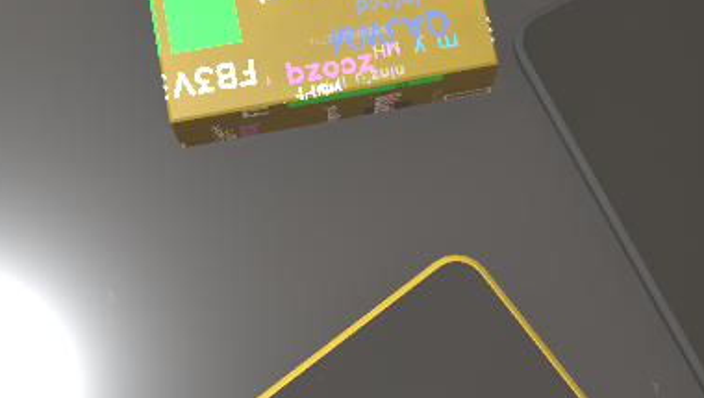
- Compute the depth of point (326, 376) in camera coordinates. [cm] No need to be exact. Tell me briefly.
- Relative to the camera, point (326, 376) sits at a depth of 43 centimeters.
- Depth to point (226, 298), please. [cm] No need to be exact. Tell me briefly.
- The camera sees point (226, 298) at a depth of 44 centimeters.
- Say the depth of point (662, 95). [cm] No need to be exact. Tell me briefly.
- The camera sees point (662, 95) at a depth of 45 centimeters.
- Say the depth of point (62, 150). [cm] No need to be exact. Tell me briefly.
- Point (62, 150) is at a depth of 45 centimeters.
